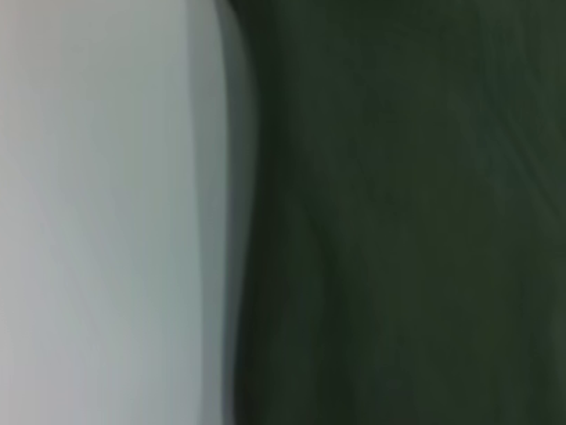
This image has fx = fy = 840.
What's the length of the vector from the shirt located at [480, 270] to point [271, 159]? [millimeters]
75 millimeters

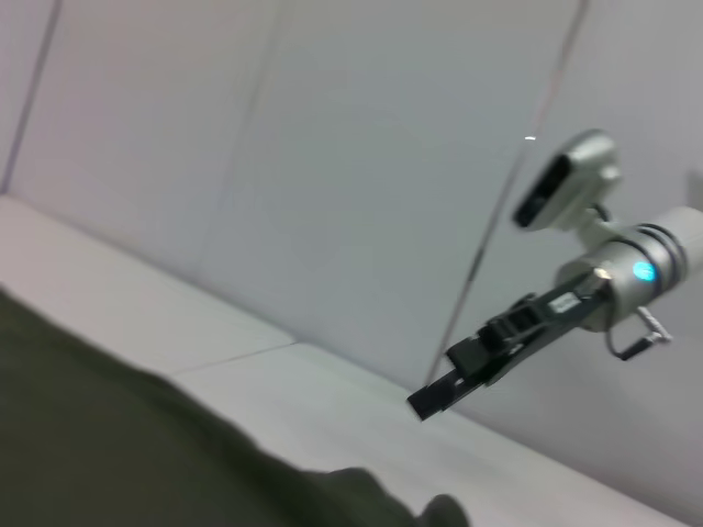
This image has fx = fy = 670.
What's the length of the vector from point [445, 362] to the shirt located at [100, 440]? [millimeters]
463 millimeters

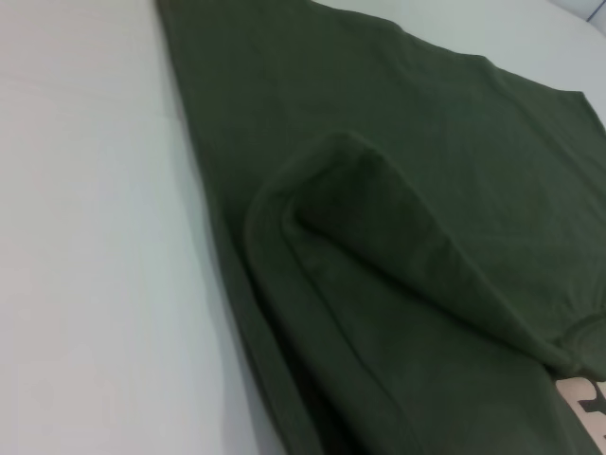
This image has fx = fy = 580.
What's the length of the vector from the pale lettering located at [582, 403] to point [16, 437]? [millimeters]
273 millimeters

